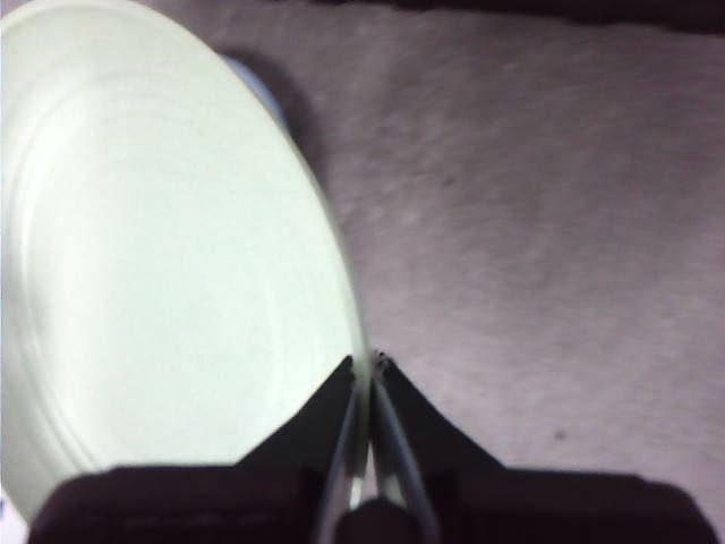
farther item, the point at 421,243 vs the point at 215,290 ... The point at 421,243.
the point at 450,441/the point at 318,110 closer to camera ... The point at 450,441.
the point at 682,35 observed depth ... 270 mm.
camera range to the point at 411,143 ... 340 mm.
